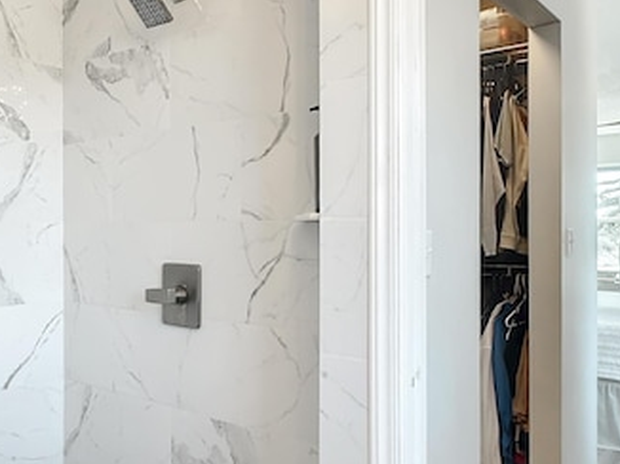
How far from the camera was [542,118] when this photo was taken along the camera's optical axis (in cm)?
276

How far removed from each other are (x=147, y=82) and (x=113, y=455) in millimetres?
1266

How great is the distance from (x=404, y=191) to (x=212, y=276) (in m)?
0.75

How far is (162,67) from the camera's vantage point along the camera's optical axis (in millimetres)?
2009

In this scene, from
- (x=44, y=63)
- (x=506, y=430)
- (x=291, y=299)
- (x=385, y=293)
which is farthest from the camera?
(x=506, y=430)

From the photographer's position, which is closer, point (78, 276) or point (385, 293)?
point (385, 293)

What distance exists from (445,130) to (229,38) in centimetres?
68

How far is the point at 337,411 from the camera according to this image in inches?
56.1

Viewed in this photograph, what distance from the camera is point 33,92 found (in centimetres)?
218

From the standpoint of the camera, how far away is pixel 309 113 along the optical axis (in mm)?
1720

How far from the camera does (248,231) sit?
184 cm

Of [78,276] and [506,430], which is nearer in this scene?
[78,276]

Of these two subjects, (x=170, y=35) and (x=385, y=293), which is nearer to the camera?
(x=385, y=293)

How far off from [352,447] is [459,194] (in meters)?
0.75

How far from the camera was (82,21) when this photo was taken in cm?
222

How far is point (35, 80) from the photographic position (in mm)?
2188

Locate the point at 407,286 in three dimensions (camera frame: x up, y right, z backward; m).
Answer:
(-0.11, 0.20, -1.39)

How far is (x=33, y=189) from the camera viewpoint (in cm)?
218

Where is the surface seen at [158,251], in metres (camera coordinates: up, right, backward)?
(-0.06, -0.49, -2.02)

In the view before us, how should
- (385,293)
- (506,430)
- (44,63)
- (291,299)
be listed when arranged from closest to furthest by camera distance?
(385,293)
(291,299)
(44,63)
(506,430)

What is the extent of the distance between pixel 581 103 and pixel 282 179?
1.82 metres

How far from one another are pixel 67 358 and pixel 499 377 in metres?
1.81

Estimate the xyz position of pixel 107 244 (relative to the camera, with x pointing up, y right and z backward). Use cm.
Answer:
(-4, -71, -216)
